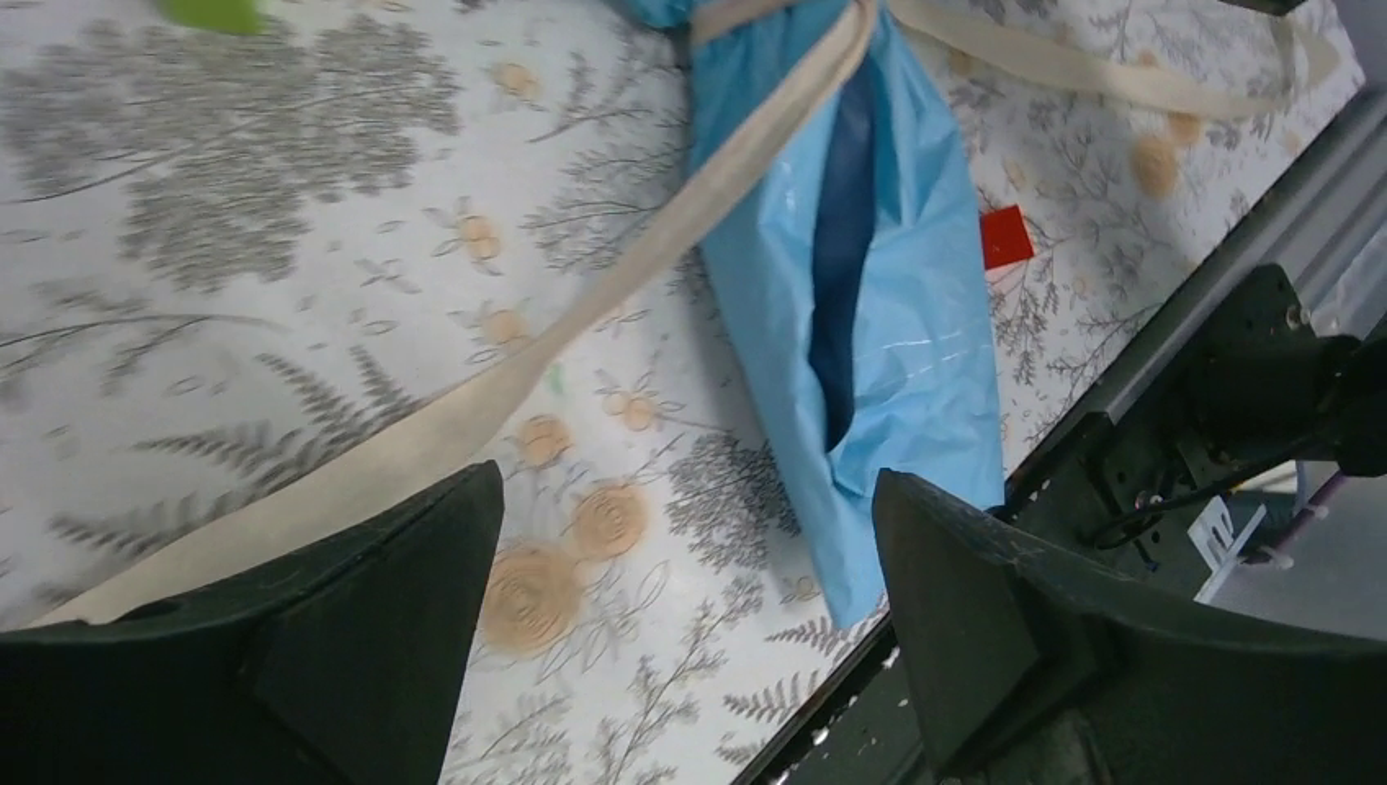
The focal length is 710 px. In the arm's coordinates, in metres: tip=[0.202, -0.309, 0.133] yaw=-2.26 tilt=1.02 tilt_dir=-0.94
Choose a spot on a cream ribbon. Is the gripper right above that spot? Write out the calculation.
Cream ribbon: at (426, 448)
Spot straight below the gripper: (564, 480)
Gap right in the image: about -0.049 m
Gap up in the image: about 0.012 m
Image right, in the arm's axes = (cos(yaw), sin(yaw)) = (cos(-2.26), sin(-2.26)) = (-0.636, -0.772)
Image up, in the arm's axes = (-sin(yaw), cos(yaw)) = (0.772, -0.636)
Move = gap right * image right + gap up * image up = -0.049 * (-0.636, -0.772) + 0.012 * (0.772, -0.636) = (0.040, 0.030) m
Goal = tip + move = (0.202, -0.309) + (0.040, 0.030) = (0.242, -0.279) m
Length of the move = sqrt(0.040^2 + 0.030^2) = 0.050 m
Lined up (within 0.02 m)? 0.050 >= 0.02, so no
